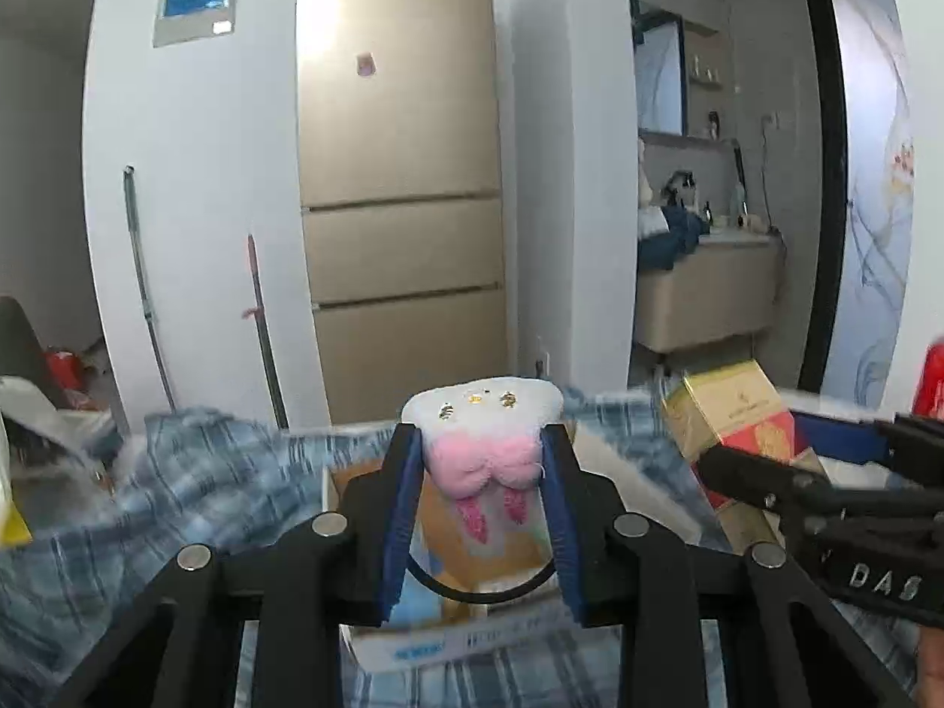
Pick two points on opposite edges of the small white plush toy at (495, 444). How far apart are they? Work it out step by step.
Physical size ≈ 3.9 cm
Endpoints: (432, 478), (562, 410)
Size in pixels = √((562 - 432)² + (478 - 410)²) = 147 px
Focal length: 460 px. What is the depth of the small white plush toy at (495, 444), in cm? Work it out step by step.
Distance = focal length × physical size / size in pixels = 460 × 3.9 / 147 = 12.2 cm
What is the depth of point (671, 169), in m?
1.88
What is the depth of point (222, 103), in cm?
131.0
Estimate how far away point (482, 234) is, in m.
1.20
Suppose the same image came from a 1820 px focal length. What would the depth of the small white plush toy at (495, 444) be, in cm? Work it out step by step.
Distance = focal length × physical size / size in pixels = 1820 × 3.9 / 147 = 48.3 cm
